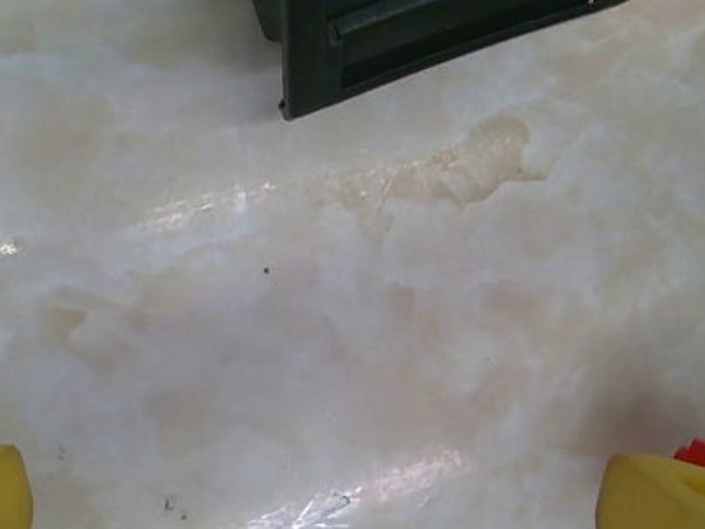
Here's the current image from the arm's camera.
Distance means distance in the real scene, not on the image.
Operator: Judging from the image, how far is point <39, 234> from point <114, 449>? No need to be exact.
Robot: 69 mm
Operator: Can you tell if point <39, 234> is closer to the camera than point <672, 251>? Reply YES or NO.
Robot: YES
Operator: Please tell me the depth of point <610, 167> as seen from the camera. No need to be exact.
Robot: 261 mm
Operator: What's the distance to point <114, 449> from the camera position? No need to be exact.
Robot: 206 mm
